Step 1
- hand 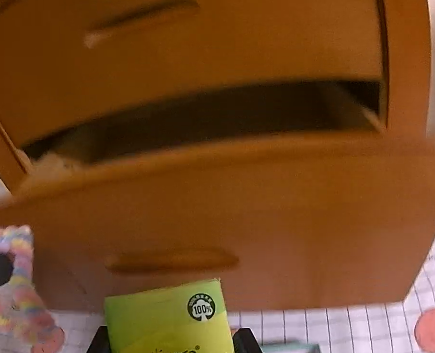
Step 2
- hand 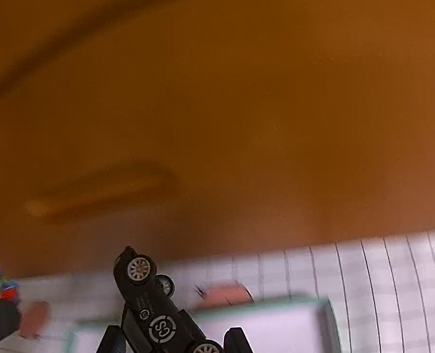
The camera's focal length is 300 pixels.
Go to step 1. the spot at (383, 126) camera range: 245 mm
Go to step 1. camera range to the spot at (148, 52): 234 mm
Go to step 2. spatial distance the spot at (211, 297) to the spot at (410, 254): 243 mm
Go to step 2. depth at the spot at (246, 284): 311 mm
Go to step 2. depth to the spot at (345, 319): 252 mm
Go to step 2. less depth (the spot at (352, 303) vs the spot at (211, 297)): the spot at (352, 303)
